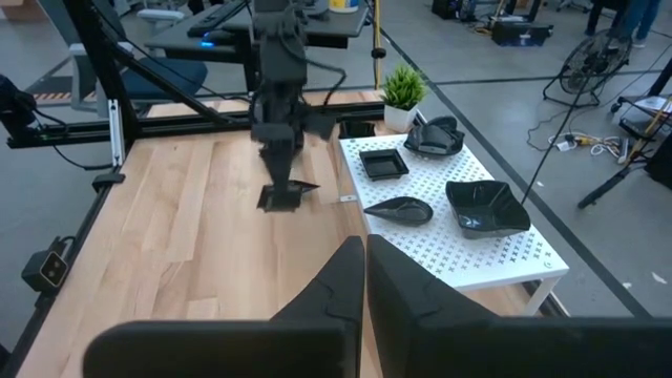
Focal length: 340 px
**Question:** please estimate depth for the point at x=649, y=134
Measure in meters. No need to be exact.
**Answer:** Approx. 2.24 meters

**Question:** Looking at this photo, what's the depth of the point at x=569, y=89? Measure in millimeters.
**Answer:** Approx. 2966 millimeters

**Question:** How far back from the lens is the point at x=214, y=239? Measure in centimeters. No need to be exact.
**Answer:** Approx. 60 centimeters

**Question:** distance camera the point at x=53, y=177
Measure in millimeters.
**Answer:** Approx. 752 millimeters

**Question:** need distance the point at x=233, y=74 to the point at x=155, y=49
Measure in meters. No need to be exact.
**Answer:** Approx. 1.66 meters

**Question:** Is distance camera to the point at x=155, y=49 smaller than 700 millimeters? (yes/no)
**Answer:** No

